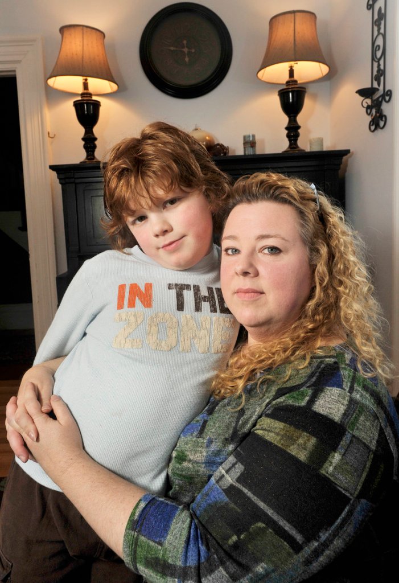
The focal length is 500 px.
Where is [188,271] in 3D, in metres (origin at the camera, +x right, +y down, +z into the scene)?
(-0.03, -0.05, 1.19)

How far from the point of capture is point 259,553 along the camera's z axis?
0.68 meters

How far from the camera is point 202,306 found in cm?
111

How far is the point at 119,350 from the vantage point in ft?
3.37

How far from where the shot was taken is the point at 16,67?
3.34m

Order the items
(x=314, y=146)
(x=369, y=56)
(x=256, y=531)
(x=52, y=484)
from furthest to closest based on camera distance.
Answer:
(x=314, y=146)
(x=369, y=56)
(x=52, y=484)
(x=256, y=531)

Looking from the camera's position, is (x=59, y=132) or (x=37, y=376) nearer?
(x=37, y=376)

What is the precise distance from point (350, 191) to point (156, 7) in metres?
1.74

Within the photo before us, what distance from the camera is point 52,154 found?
11.2ft

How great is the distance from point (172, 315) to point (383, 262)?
1.69m

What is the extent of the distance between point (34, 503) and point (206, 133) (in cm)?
256

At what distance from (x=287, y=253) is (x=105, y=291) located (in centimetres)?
45

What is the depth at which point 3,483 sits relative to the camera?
90.4 inches

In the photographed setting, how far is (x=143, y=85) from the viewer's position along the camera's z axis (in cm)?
329

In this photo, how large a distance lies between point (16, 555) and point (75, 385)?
1.20 ft

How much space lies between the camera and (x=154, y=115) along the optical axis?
3307 mm

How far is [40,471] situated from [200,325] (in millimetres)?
457

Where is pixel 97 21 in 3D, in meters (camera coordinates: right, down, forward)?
(-0.67, -1.77, 3.25)

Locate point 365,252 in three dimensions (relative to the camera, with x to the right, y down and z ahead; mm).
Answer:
(865, -203, 2582)

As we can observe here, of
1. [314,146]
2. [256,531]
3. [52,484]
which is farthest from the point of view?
[314,146]

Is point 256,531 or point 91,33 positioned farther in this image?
point 91,33

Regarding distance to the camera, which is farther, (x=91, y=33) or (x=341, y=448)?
(x=91, y=33)

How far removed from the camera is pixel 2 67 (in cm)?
338
